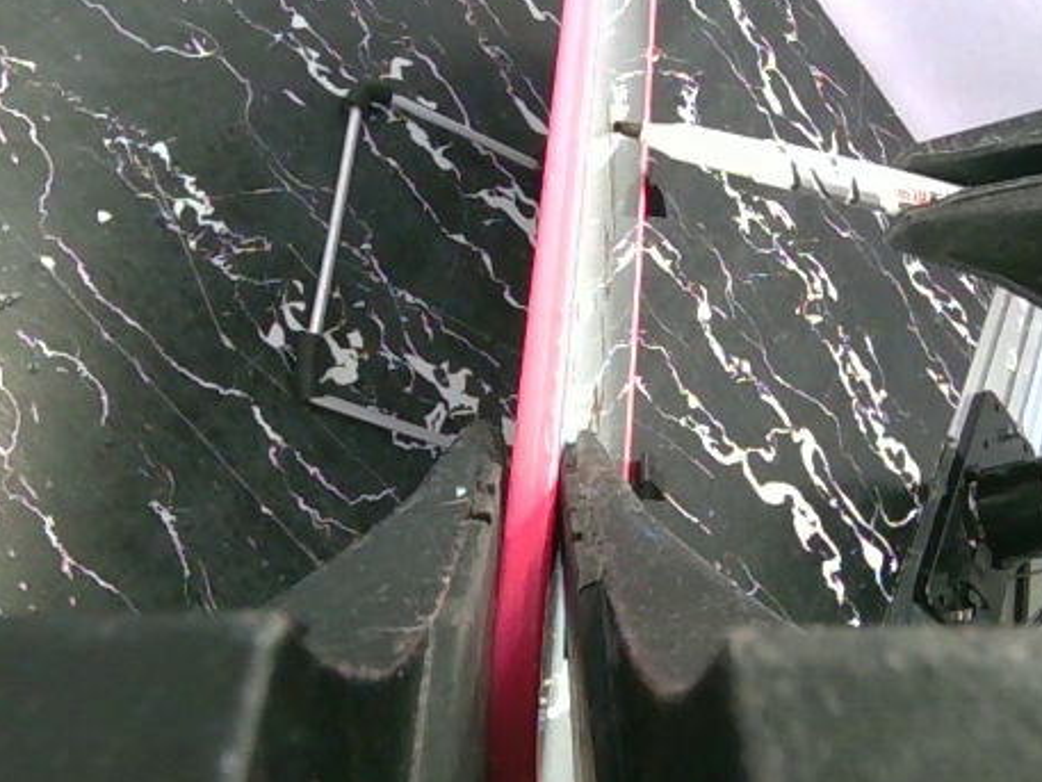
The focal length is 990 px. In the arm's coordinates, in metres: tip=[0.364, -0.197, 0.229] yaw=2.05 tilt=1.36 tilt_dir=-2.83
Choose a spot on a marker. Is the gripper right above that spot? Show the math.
Marker: at (780, 165)
Going straight down, the gripper lands at: (103, 607)
Gap right in the picture ≈ 0.072 m
Gap up in the picture ≈ 0.080 m
Picture right, in the arm's axes = (cos(yaw), sin(yaw)) = (cos(2.05), sin(2.05)) = (-0.461, 0.887)
Picture up, in the arm's axes = (-sin(yaw), cos(yaw)) = (-0.887, -0.461)
Move = gap right × picture right + gap up × picture up = 0.072 × (-0.461, 0.887) + 0.080 × (-0.887, -0.461) = (-0.104, 0.027) m
Target = tip + move = (0.364, -0.197) + (-0.104, 0.027) = (0.260, -0.170) m
Length of the move = √((-0.104)² + 0.027²) = 0.107 m
Lined up (within 0.02 m)? 0.107 ≥ 0.02, so no
